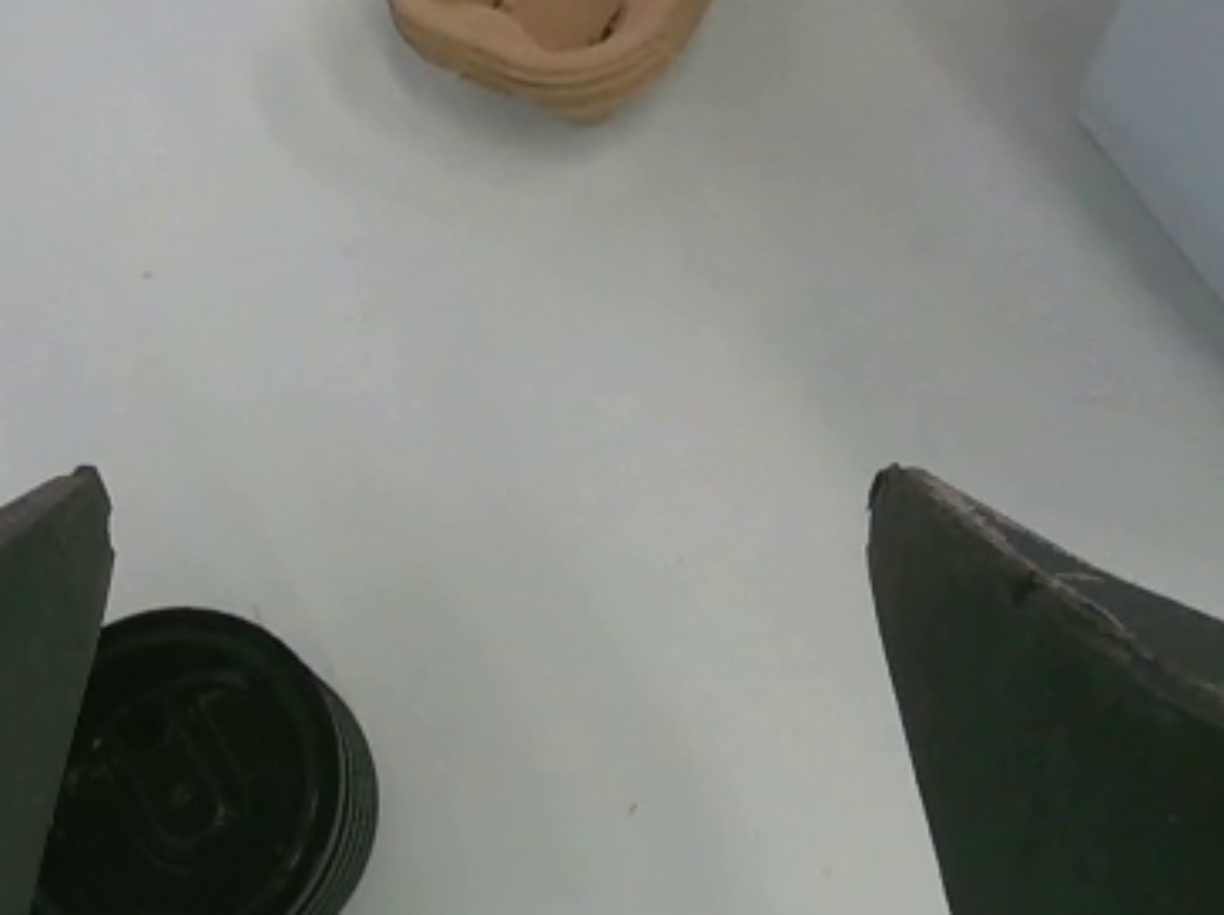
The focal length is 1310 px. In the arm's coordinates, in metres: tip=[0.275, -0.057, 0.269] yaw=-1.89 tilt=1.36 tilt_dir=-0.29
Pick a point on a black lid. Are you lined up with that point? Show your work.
Black lid: pixel (212, 812)
Going straight down, the gripper lands at: (630, 813)
Error right in the picture ≈ -0.102 m
Error up in the picture ≈ -0.005 m
Picture right, in the arm's axes = (cos(yaw), sin(yaw)) = (cos(-1.89), sin(-1.89)) = (-0.314, -0.949)
Picture up, in the arm's axes = (-sin(yaw), cos(yaw)) = (0.949, -0.314)
Move = error right × picture right + error up × picture up = -0.102 × (-0.314, -0.949) + (-0.005) × (0.949, -0.314) = (0.027, 0.098) m
Target = tip + move = (0.275, -0.057) + (0.027, 0.098) = (0.302, 0.041) m
Length of the move = √(0.027² + 0.098²) = 0.102 m
Lined up (within 0.02 m)? 0.102 ≥ 0.02, so no
